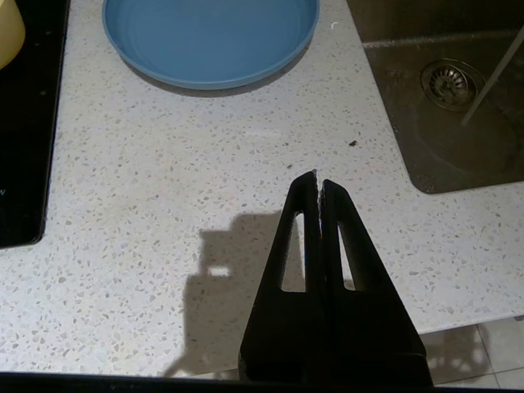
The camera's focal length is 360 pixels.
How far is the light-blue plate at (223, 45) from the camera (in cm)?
31.0
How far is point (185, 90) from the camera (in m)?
0.309
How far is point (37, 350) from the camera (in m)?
0.224
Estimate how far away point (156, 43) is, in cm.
32.6
